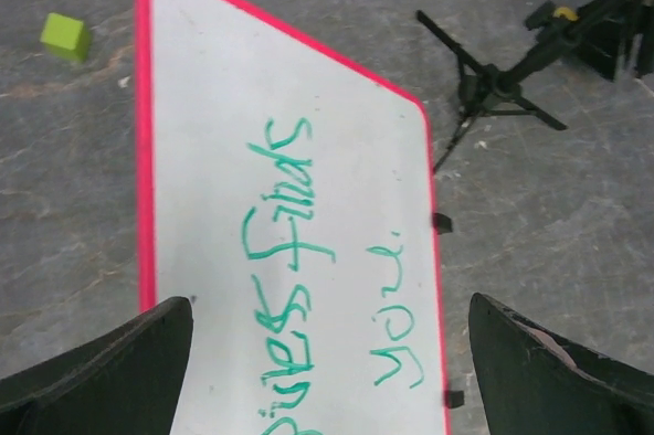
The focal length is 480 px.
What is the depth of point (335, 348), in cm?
29.7
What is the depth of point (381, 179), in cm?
35.8
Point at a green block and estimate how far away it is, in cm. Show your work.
Position in the image: (64, 36)
Edge pixels: (60, 56), (72, 18)
Span in the image = sqrt((72 - 60)**2 + (56 - 18)**2) = 40 px
True span ~ 3.1 cm
Distance from the camera = focal length * true span / span in the image = 480 * 3.1 / 40 = 37.2 cm
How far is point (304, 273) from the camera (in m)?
0.280
